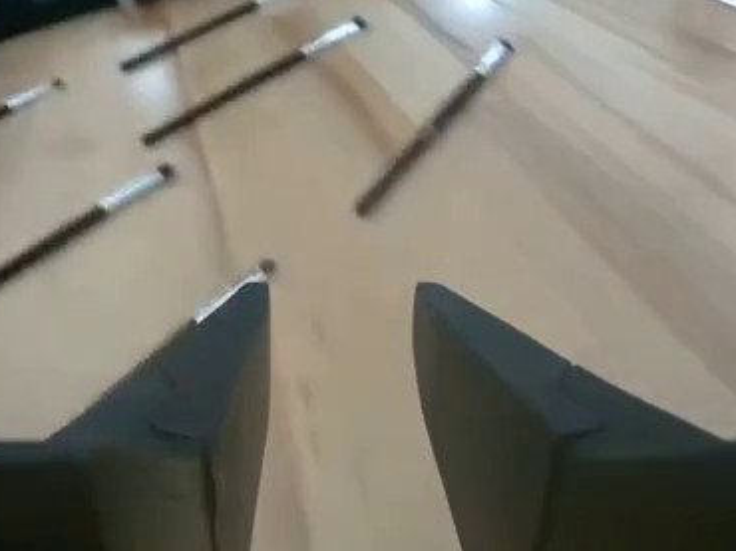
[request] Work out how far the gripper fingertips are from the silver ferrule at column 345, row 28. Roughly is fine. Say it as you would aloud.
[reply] Thirty centimetres.
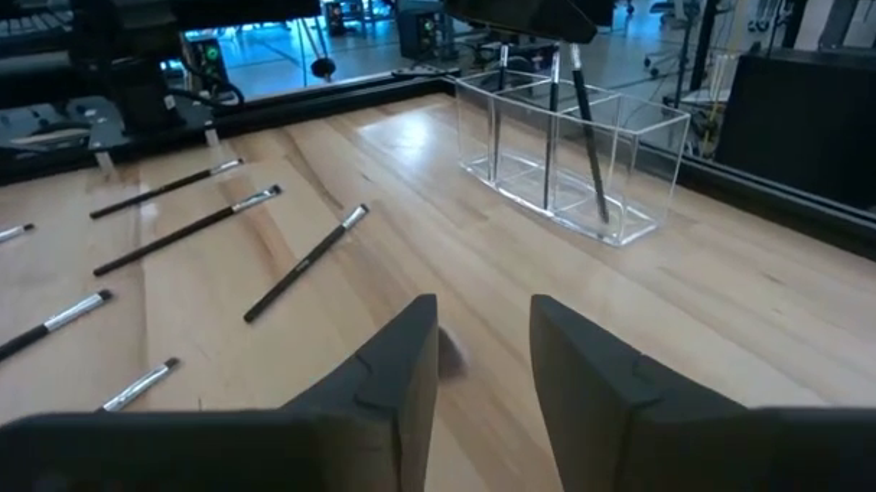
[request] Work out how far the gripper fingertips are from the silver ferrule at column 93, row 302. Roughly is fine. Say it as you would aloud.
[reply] Twenty-nine centimetres.
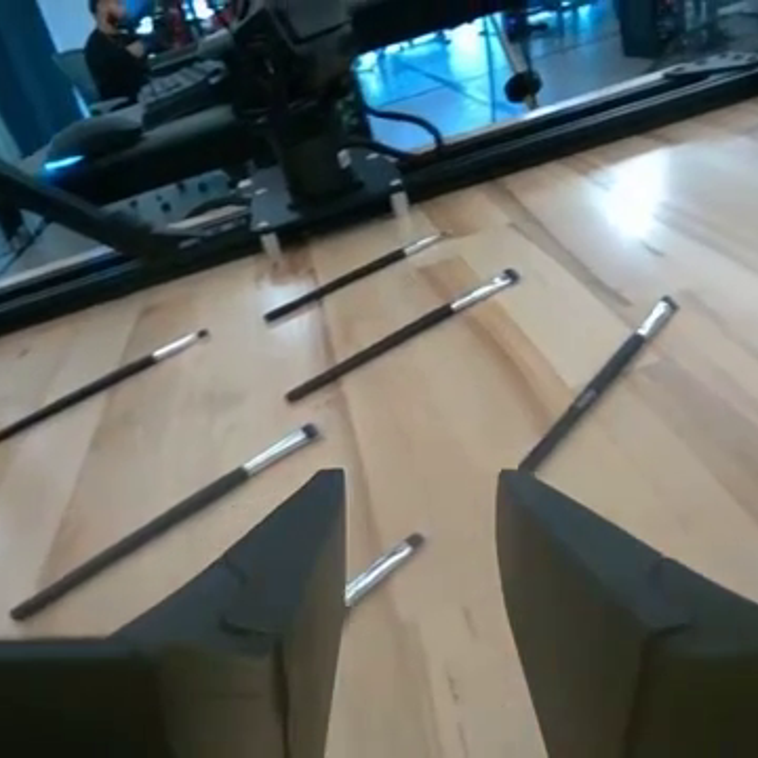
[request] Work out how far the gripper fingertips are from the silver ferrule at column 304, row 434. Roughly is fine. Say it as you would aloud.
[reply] Twenty centimetres.
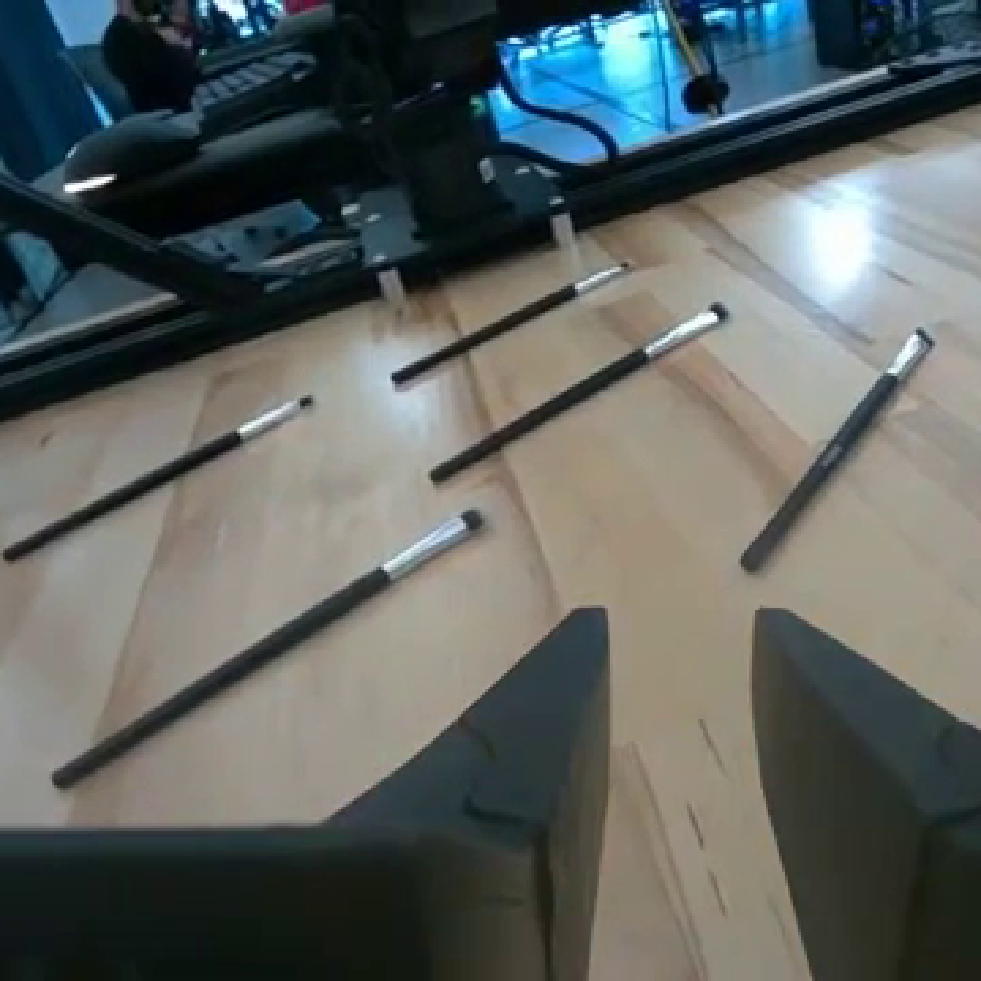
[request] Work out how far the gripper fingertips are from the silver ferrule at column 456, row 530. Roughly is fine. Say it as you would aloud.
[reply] Nineteen centimetres.
